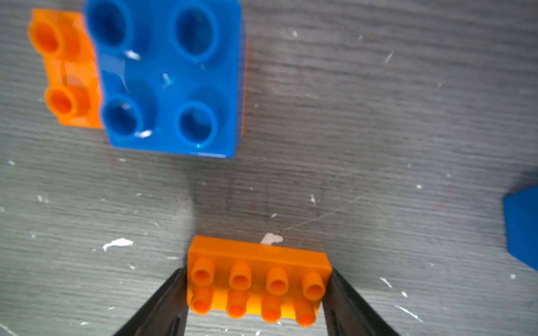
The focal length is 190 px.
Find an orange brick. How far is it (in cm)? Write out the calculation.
Pixel: (269, 281)
Edges: (187, 273), (324, 291)
Size in pixels = √((324 - 187)² + (291 - 273)²) = 138 px
Physical size ≈ 5.9 cm
Depth = focal length × physical size / size in pixels = 190 × 5.9 / 138 = 8.1 cm
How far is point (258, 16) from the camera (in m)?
0.061
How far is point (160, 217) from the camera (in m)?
0.086
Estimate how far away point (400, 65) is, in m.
0.065
